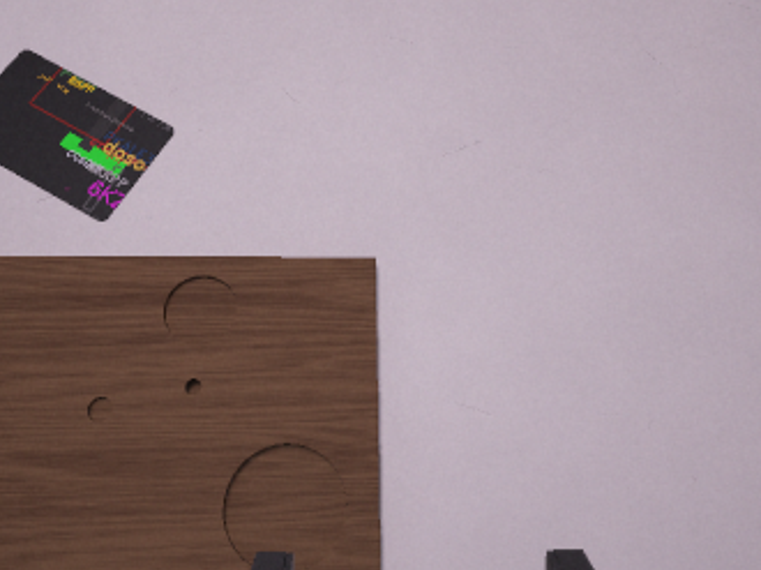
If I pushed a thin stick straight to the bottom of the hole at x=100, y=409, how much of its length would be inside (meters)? 0.003
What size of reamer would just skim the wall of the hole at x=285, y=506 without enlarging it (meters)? 0.045
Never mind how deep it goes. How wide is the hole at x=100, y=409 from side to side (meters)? 0.009
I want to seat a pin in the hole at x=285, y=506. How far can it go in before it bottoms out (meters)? 0.005
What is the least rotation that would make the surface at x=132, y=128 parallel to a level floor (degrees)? 0
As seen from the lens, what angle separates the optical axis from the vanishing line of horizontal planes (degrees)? 71
